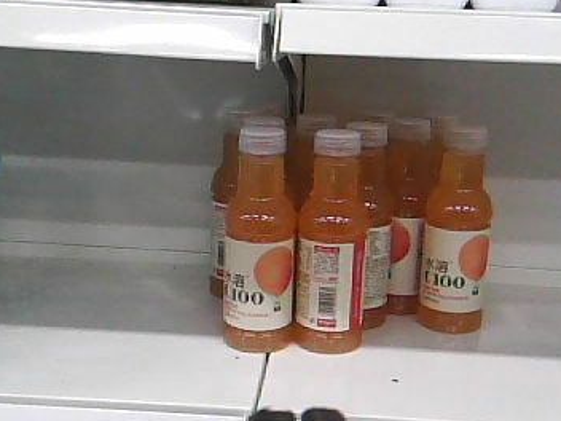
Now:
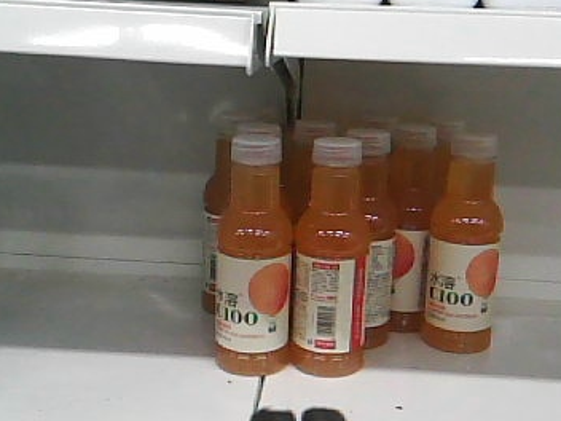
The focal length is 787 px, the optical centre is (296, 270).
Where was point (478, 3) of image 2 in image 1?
[468, 5]
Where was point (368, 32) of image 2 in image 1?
[367, 31]
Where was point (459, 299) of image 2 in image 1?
[452, 281]
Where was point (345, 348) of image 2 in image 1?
[345, 326]
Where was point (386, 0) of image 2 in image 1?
[383, 2]
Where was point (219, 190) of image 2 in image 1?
[226, 179]
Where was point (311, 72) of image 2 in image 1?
[313, 69]
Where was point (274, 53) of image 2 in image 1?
[280, 50]
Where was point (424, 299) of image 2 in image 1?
[419, 282]
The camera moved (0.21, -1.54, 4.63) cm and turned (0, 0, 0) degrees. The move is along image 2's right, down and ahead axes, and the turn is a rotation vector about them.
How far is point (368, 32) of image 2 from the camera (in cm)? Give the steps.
In image 1: (367, 31)
Lens distortion: small
Corrected for the turn = (367, 31) rotated by (0, 0, 0) degrees = (367, 31)
Shift in x = 367 - 368 = -1 px, too small to triangulate
Depth ≈ 45.5 cm
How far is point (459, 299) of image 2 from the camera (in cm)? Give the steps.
In image 1: (452, 281)
Lens distortion: small
Corrected for the turn = (452, 281) rotated by (0, 0, 0) degrees = (452, 281)
Shift in y = 281 - 299 = -18 px
Pixels from centre = 281 - 270 = 11 px
Depth = (focal length · move down - pixels from centre · move ahead) / shift = (787 · (-1.54) - 11 · 4.63) / (-18) = (-1211.98 - 50.93) / (-18) = -1262.91 / (-18) = 70.2 cm
